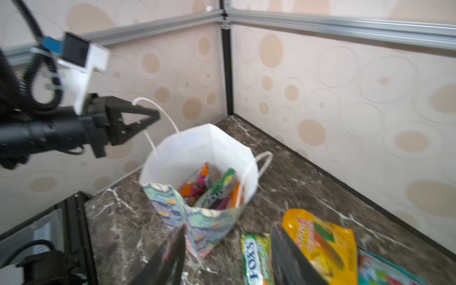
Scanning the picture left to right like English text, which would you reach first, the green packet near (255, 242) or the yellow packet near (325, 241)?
the green packet
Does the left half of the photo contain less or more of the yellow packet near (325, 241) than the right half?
less
